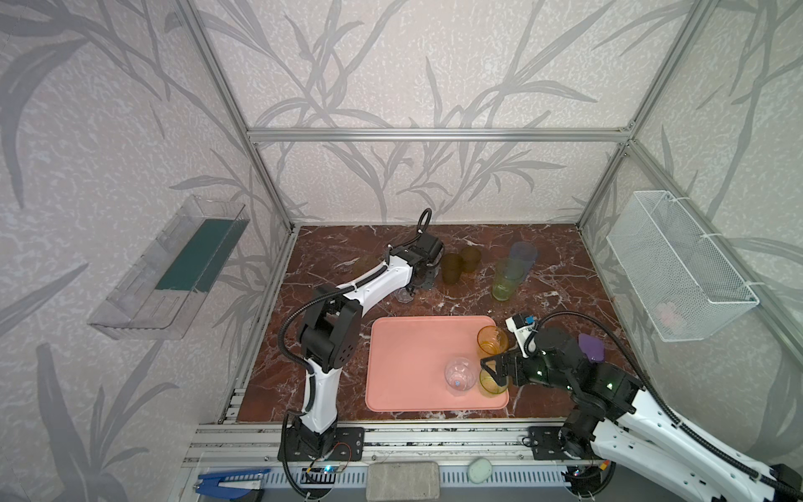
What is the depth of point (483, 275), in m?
1.083
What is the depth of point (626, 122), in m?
0.956
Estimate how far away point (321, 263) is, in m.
1.126
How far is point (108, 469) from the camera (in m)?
0.561
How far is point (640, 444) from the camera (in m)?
0.584
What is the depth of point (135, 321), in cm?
61.2
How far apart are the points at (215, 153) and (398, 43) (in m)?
0.582
